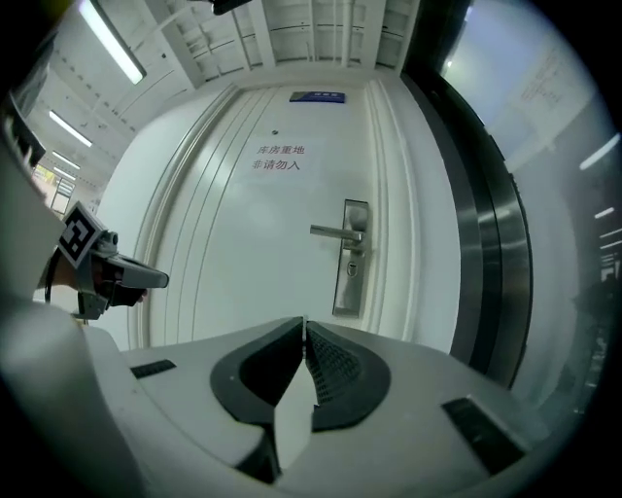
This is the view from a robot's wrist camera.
(1) Given 200 millimeters, is pixel (206,265) nearer the camera than that? Yes or no?
Solution: No
(2) Given 140 millimeters, is the lever handle at (336,231) nearer the camera than that? Yes or no?
Solution: No
(3) Given 860 millimeters, is pixel (275,132) nearer the camera than that? Yes or no?
Solution: Yes
(4) Given 810 millimeters, is the door lock at (350,261) nearer the camera than that? Yes or no?
Solution: Yes
(5) Given 900 millimeters, is pixel (324,157) nearer the camera than that? Yes or no?
Solution: Yes
(6) Given 640 millimeters, is pixel (376,200) nearer the camera than that? Yes or no?
Solution: Yes
(7) Depth reading at pixel (244,268)? Answer in mm.
Solution: 409 millimeters
